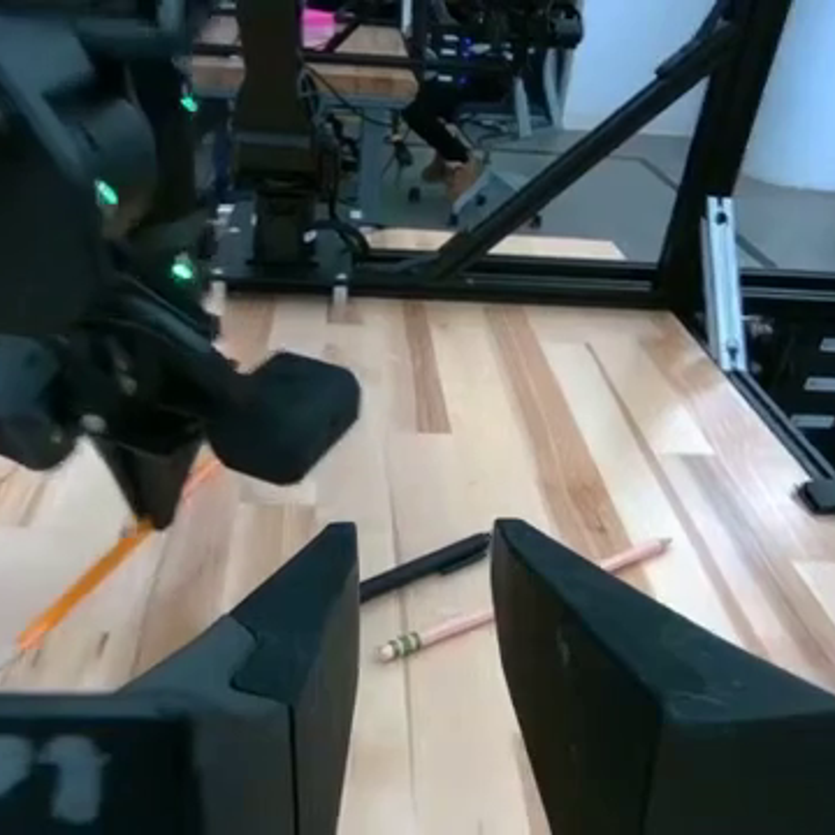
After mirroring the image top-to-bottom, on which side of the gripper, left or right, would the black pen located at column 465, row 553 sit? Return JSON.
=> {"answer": "right"}
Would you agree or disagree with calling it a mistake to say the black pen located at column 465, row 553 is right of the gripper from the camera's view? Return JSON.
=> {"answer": "disagree"}
